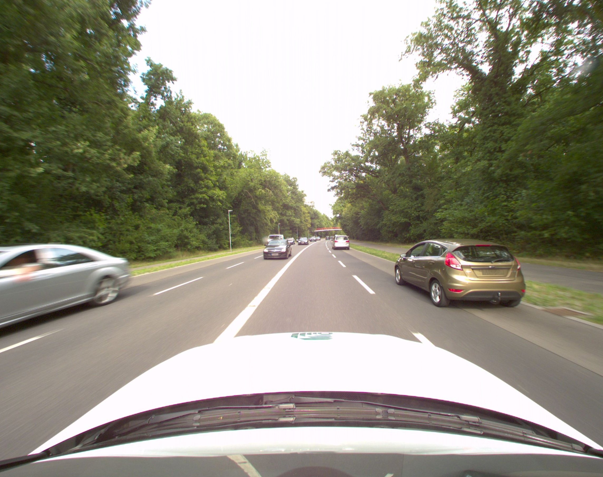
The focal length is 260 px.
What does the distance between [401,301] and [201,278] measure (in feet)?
24.5

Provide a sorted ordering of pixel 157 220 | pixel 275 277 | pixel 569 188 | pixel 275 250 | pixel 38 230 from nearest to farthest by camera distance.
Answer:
pixel 275 277 < pixel 569 188 < pixel 38 230 < pixel 275 250 < pixel 157 220

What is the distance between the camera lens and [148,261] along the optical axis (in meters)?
7.98

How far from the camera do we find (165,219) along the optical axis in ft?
76.4

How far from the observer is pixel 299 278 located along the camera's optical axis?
953 centimetres

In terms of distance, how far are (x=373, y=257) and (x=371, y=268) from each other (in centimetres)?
689

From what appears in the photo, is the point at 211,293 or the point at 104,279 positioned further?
the point at 211,293

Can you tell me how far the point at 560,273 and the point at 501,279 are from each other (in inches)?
274

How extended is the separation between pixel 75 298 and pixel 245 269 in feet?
24.2

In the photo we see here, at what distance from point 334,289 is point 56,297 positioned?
20.2 feet

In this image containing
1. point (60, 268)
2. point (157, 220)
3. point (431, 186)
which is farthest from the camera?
point (431, 186)

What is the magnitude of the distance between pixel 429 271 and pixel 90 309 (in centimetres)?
766

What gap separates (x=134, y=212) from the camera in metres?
23.1

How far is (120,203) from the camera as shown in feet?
68.7

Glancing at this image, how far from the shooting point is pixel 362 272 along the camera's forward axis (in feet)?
35.1

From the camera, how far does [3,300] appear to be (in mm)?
4207

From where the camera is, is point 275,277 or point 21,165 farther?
point 21,165

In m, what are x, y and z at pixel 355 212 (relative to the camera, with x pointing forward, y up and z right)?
(54.01, 5.46, 11.50)

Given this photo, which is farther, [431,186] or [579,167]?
[431,186]

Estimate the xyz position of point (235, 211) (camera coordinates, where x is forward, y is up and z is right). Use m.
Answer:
(43.24, 4.48, -11.06)

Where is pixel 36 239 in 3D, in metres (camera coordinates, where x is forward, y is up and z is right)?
(13.51, -0.03, -13.57)

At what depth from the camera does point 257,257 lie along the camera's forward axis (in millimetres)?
20667

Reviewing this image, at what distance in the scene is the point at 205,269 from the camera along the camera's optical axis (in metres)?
13.1
